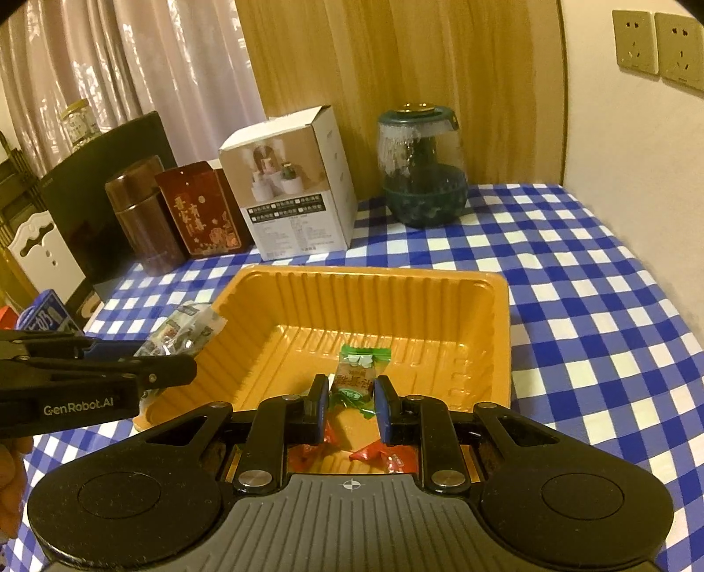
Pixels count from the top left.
Seen from the camera, the orange tray at (500, 308) lies at a depth of 23.6 cm.
Seen from the camera, the green candy at (357, 379) lies at a depth of 14.5 cm.
Seen from the camera, the point at (515, 425) lies at a depth of 7.6 cm.
Seen from the camera, the point at (99, 268) lies at a depth of 76.4 cm.
